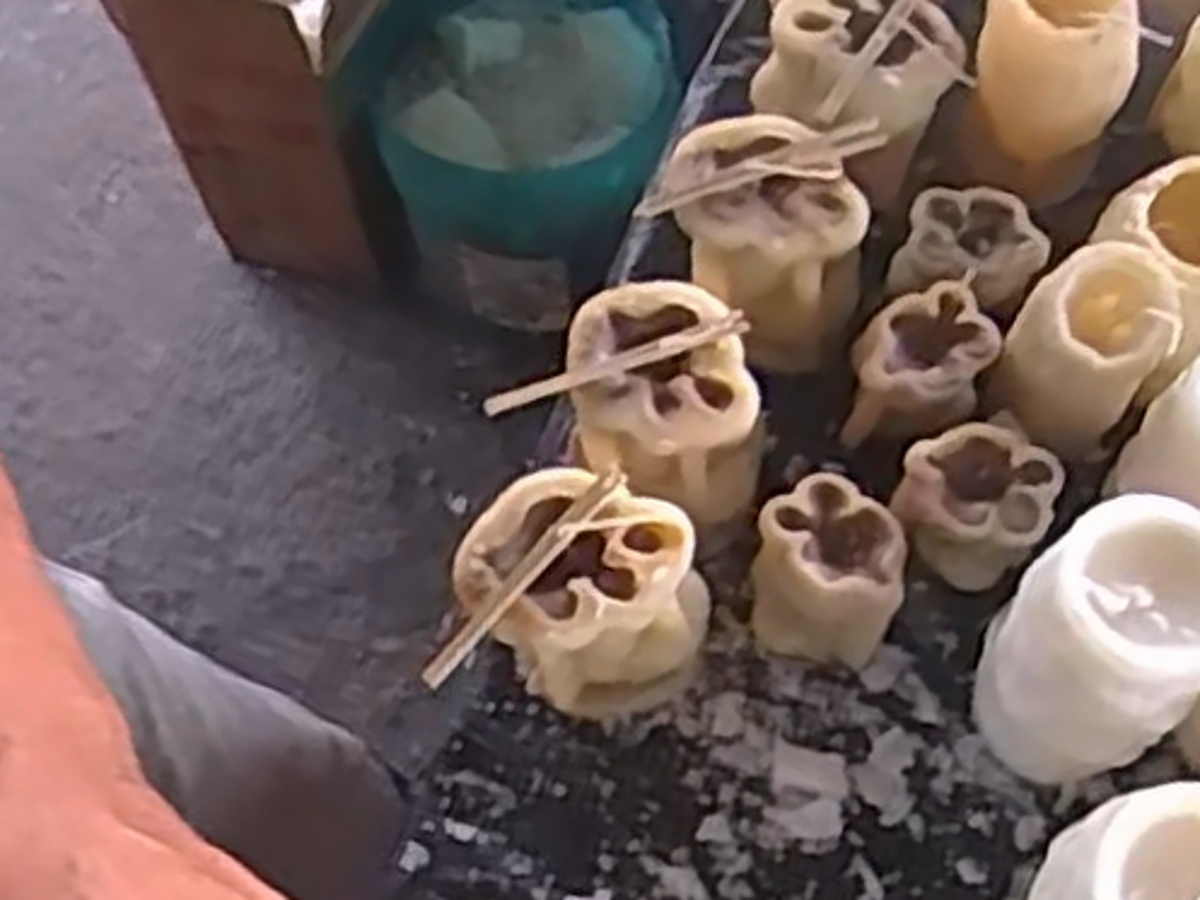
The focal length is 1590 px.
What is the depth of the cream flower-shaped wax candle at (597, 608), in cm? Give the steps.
Edges: (453, 594), (709, 594)
True span ≈ 8.6 cm
Apparent span = 709 - 453 = 256 px
Distance from the camera = focal length * true span / apparent span = 1590 * 8.6 / 256 = 53.4 cm
